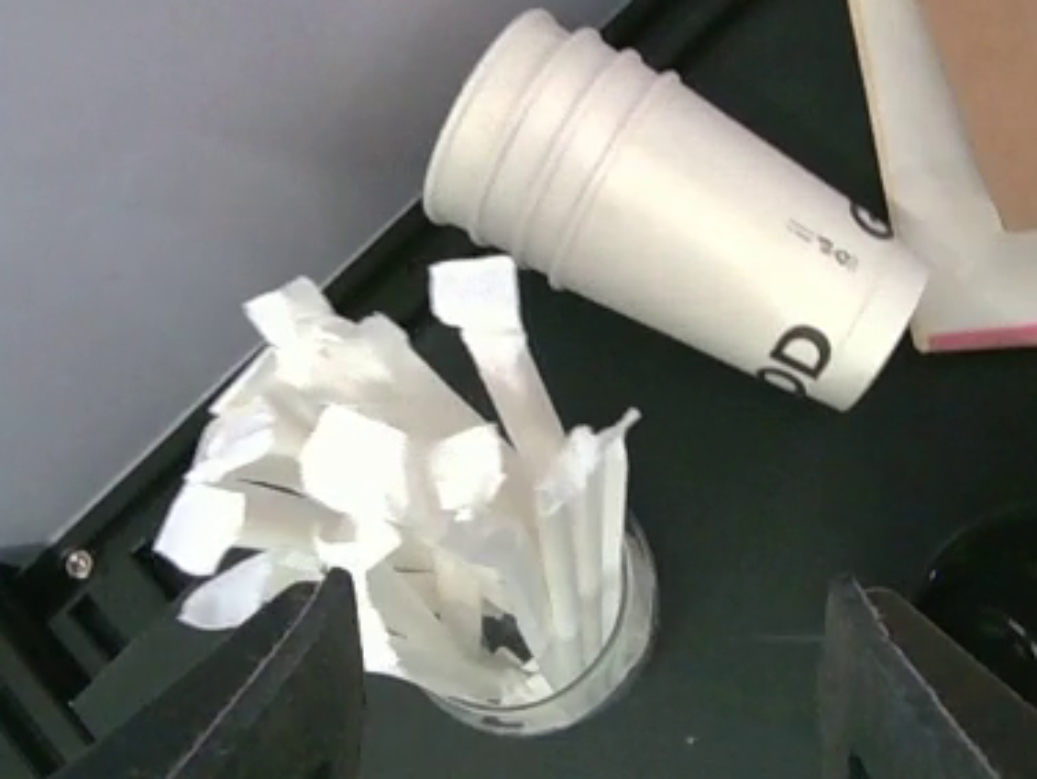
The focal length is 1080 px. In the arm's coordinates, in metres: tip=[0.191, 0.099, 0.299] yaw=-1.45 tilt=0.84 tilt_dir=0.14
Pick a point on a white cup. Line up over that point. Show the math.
White cup: pixel (579, 163)
Spot straight below the gripper: (615, 687)
Error right in the image ≈ -0.011 m
Error up in the image ≈ 0.157 m
Image right, in the arm's axes = (cos(yaw), sin(yaw)) = (cos(-1.45), sin(-1.45)) = (0.121, -0.993)
Image up, in the arm's axes = (-sin(yaw), cos(yaw)) = (0.993, 0.121)
Move = error right × image right + error up × image up = -0.011 × (0.121, -0.993) + 0.157 × (0.993, 0.121) = (0.155, 0.030) m
New position = tip + move = (0.191, 0.099) + (0.155, 0.030) = (0.346, 0.129) m
Distance to move = √(0.155² + 0.030²) = 0.158 m
Lined up already (within 0.02 m)? 0.158 ≥ 0.02, so no
